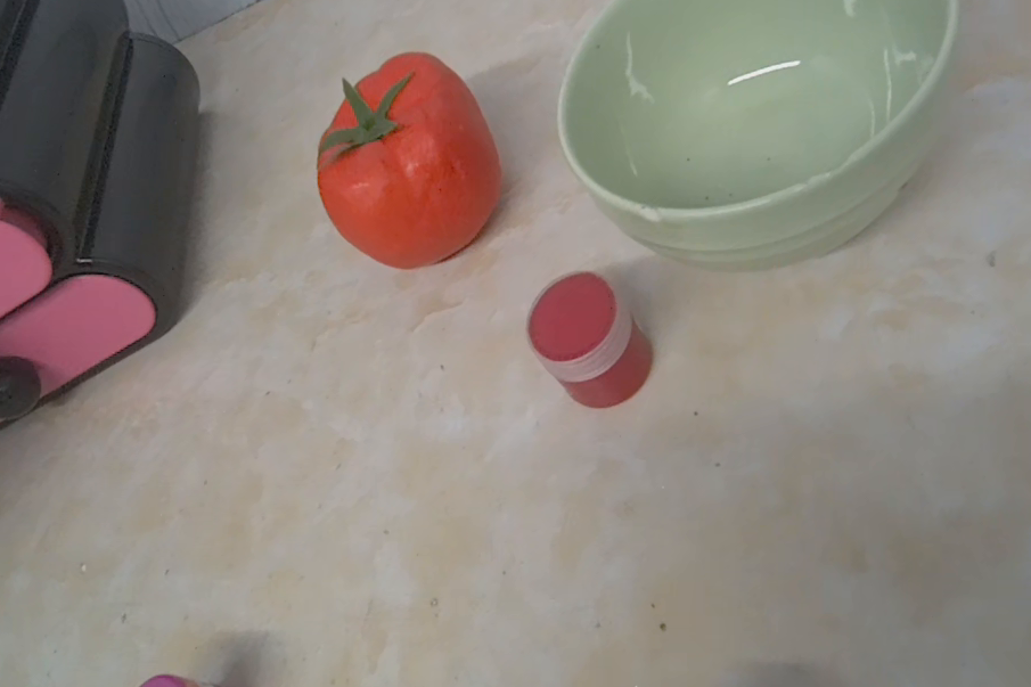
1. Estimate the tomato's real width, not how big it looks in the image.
Best guess: 3 inches.
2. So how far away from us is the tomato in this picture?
11 inches or so.
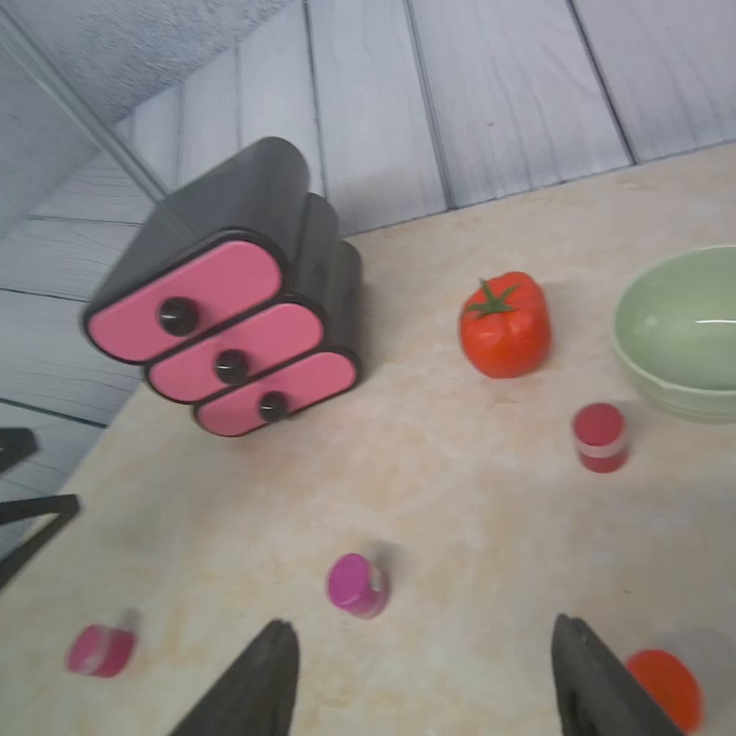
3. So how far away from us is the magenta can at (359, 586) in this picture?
10 inches or so.
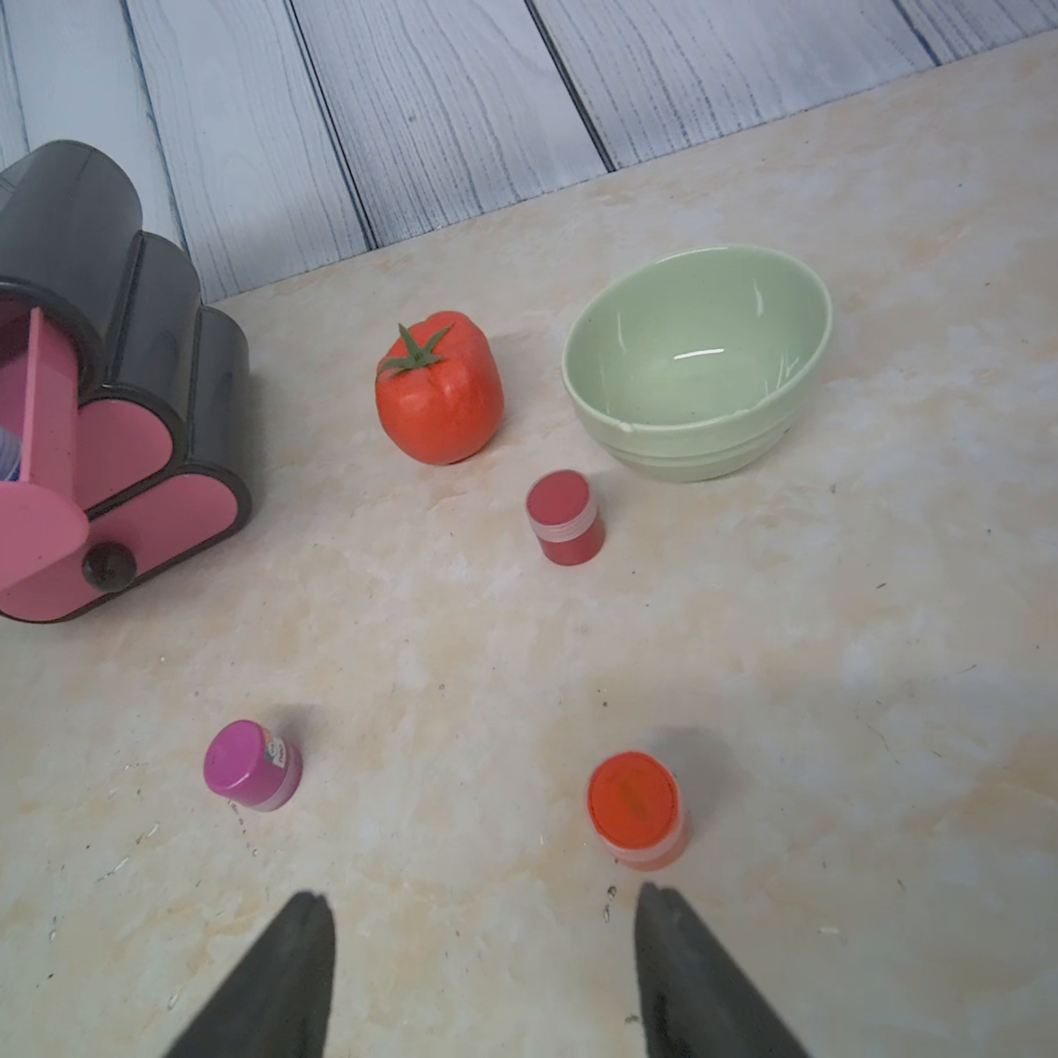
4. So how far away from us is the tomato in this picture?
12 inches or so.
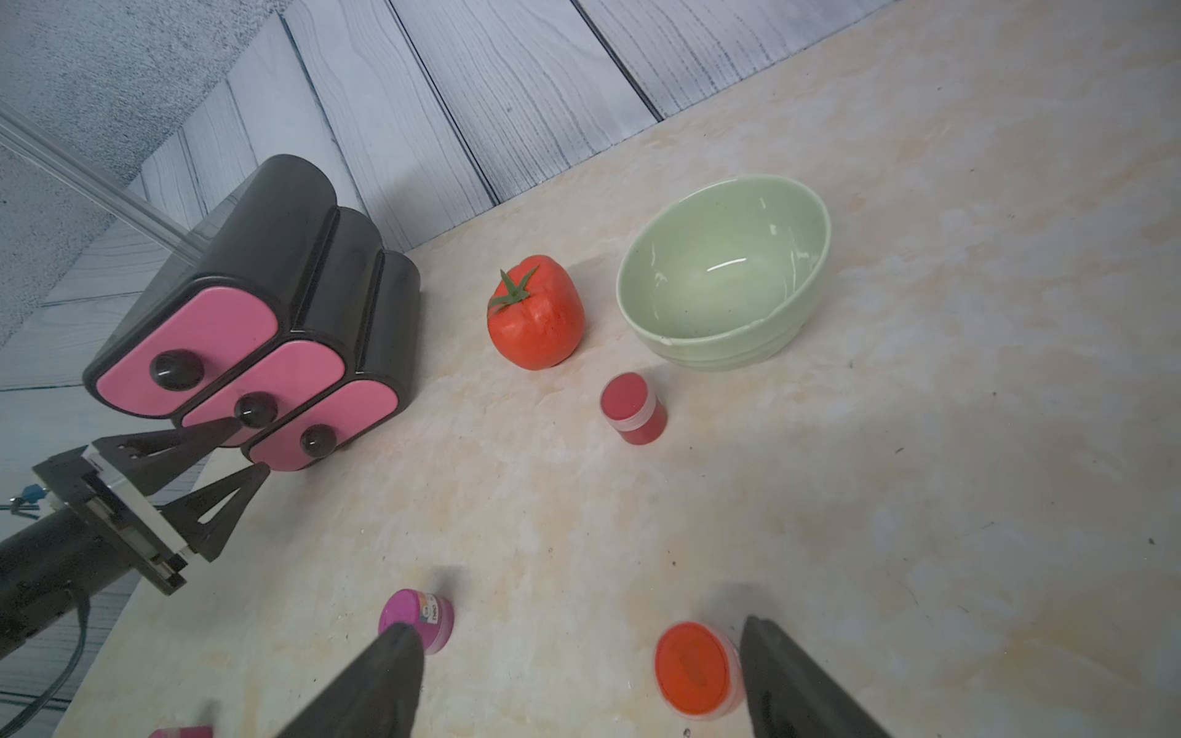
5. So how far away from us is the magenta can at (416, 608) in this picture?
10 inches or so.
